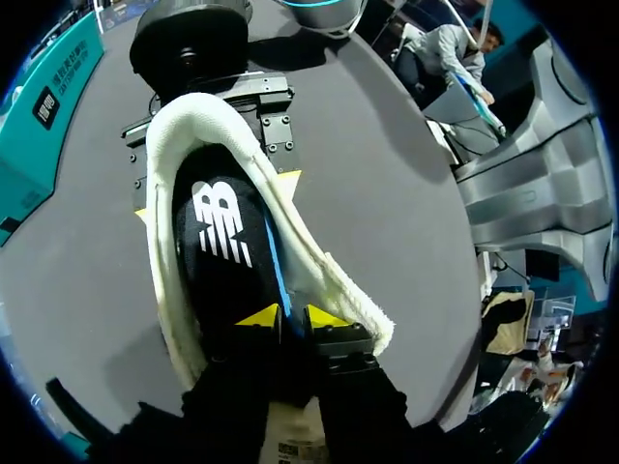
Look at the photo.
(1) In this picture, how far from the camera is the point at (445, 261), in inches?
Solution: Depth: 9.6 in.
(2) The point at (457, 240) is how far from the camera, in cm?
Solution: The camera is 26.0 cm from the point at (457, 240).
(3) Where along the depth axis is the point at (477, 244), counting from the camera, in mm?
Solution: Its depth is about 526 mm.
